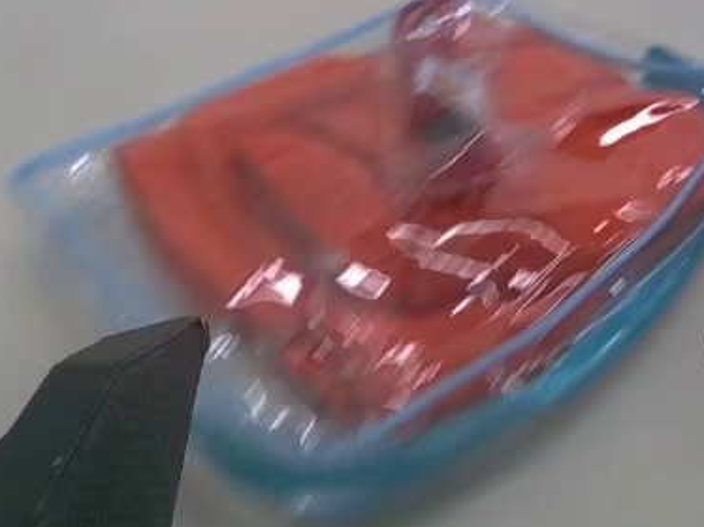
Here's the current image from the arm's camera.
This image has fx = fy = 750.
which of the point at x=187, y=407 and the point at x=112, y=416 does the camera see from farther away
The point at x=187, y=407.

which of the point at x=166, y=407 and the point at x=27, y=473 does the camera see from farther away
The point at x=166, y=407.

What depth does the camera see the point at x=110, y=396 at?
7.2 centimeters.

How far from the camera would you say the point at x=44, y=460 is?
6.4 centimeters.

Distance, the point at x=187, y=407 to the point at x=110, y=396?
2.4 centimeters.

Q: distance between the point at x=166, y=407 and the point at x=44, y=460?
2.3 centimeters.

